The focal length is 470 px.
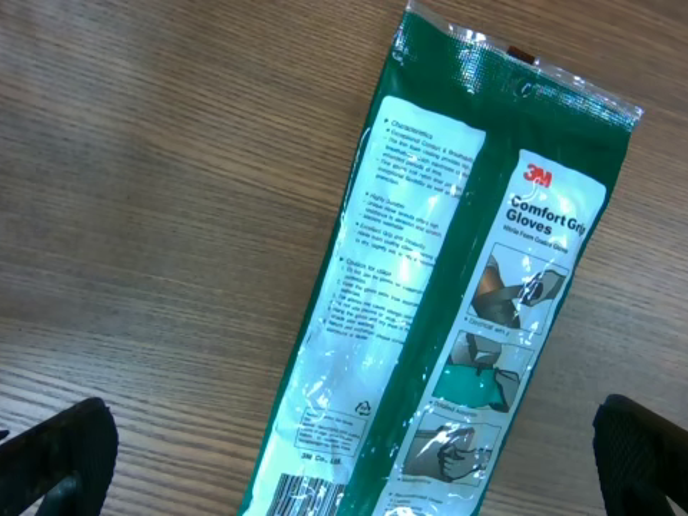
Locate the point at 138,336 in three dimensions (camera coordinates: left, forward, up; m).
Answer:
(0.104, 0.237, -0.039)

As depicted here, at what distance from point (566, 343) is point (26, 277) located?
286 mm

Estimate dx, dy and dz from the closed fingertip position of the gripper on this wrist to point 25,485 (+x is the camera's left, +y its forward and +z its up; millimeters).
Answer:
(48, -27, 1)

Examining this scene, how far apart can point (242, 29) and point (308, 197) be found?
0.273 ft

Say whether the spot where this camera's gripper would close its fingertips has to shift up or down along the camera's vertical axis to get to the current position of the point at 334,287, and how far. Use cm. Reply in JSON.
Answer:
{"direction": "up", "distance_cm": 2.0}

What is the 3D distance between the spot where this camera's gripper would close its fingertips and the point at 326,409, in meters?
0.151

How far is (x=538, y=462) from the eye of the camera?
0.274 meters

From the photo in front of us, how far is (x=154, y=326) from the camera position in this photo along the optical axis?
0.776 ft

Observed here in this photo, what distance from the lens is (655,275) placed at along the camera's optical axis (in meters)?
0.261

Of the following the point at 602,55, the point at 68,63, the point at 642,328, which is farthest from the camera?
the point at 642,328

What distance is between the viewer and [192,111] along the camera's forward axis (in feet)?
0.726

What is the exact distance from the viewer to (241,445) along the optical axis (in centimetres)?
25.2

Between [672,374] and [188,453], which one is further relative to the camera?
[672,374]

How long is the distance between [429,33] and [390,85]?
3.1 cm

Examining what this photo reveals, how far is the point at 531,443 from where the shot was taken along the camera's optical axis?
0.272 meters

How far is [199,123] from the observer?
0.730 feet

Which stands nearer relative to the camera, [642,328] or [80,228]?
[80,228]

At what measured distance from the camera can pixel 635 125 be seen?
0.243 metres

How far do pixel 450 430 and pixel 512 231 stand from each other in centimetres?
11.1

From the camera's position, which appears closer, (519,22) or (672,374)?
(519,22)

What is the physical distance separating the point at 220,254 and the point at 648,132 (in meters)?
0.237

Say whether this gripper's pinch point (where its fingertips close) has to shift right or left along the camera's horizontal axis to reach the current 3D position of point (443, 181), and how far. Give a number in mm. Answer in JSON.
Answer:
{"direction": "right", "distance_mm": 46}

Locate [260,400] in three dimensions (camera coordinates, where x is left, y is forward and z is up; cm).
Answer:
(4.5, 24.9, -7.6)

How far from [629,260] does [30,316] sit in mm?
318

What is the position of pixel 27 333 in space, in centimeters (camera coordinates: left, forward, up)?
(15.5, 23.1, -3.7)

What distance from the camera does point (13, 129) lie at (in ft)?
0.705

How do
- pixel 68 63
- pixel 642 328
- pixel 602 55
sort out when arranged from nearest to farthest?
pixel 68 63, pixel 602 55, pixel 642 328
